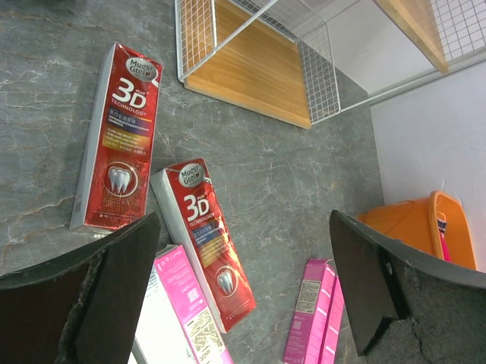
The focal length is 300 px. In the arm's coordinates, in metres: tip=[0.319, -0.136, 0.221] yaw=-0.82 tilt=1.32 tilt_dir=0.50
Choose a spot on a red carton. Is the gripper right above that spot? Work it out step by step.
Red carton: at (110, 199)
Spot straight below the gripper: (101, 253)
Offset right in the picture ~ -0.012 m, after correcting for the viewing angle (in raw pixels, the point is right of the landing spot)
Offset up in the picture ~ 0.046 m
Picture right, in the arm's axes = (cos(yaw), sin(yaw)) = (cos(-0.82), sin(-0.82)) = (0.682, -0.731)
Picture up, in the arm's axes = (-sin(yaw), cos(yaw)) = (0.731, 0.682)
Move = offset right * picture right + offset up * picture up = -0.012 * (0.682, -0.731) + 0.046 * (0.731, 0.682) = (0.025, 0.040) m
Goal = tip + move = (0.319, -0.136) + (0.025, 0.040) = (0.344, -0.096) m
Distance to move = sqrt(0.025**2 + 0.040**2) = 0.047 m
Lined up (within 0.02 m)? 0.047 >= 0.02, so no
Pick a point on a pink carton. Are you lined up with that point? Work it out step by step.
Pink carton: at (304, 341)
Spot straight below the gripper: (101, 253)
Offset right in the picture ~ 0.290 m
Offset up in the picture ~ -0.107 m
Picture right, in the arm's axes = (cos(yaw), sin(yaw)) = (cos(-0.82), sin(-0.82)) = (0.682, -0.731)
Picture up, in the arm's axes = (-sin(yaw), cos(yaw)) = (0.731, 0.682)
Move = offset right * picture right + offset up * picture up = 0.290 * (0.682, -0.731) + (-0.107) * (0.731, 0.682) = (0.120, -0.285) m
Goal = tip + move = (0.319, -0.136) + (0.120, -0.285) = (0.439, -0.421) m
Distance to move = sqrt(0.120**2 + (-0.285)**2) = 0.309 m
Lined up (within 0.02 m)? 0.309 >= 0.02, so no
